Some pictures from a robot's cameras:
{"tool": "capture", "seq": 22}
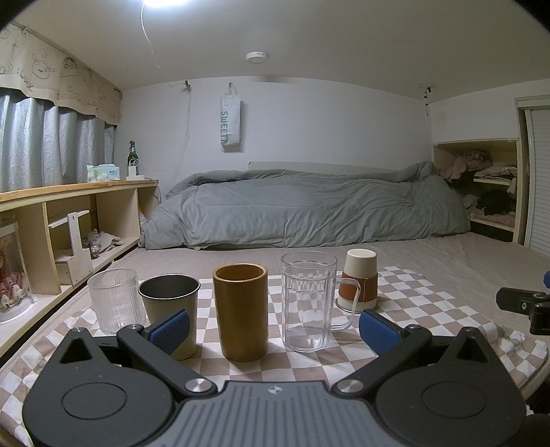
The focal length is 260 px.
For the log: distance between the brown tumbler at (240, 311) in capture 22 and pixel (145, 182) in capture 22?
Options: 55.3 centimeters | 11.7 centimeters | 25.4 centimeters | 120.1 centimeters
120.1 centimeters
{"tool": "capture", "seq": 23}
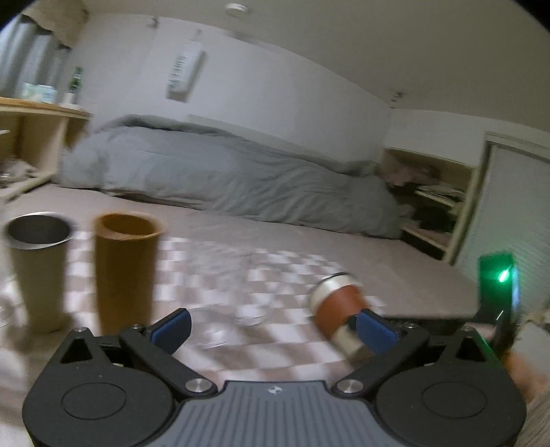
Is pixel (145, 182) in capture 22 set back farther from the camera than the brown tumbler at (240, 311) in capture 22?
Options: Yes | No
Yes
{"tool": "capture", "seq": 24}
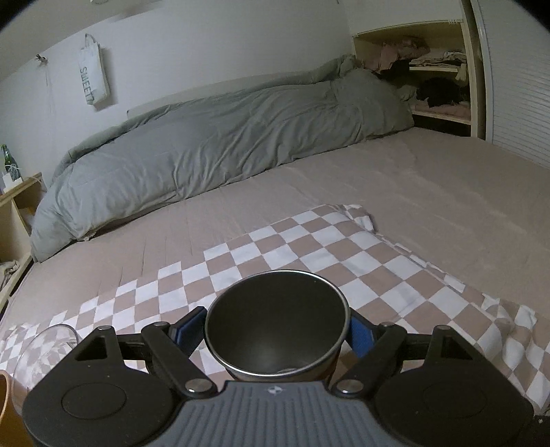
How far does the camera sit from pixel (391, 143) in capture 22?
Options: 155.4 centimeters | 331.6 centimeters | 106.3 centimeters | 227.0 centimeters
155.4 centimeters
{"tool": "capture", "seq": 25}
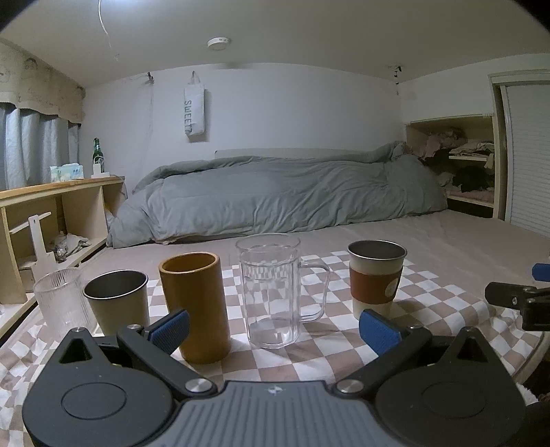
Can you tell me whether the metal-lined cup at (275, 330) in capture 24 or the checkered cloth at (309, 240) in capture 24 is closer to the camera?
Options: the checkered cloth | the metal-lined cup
the metal-lined cup
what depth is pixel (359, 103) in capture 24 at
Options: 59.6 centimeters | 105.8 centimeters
105.8 centimeters
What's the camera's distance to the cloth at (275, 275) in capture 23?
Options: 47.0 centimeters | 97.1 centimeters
47.0 centimeters
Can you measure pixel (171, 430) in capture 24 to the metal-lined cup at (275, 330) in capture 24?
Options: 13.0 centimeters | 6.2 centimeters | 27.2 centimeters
13.0 centimeters
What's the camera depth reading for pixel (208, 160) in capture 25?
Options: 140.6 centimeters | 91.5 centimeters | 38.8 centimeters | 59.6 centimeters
140.6 centimeters
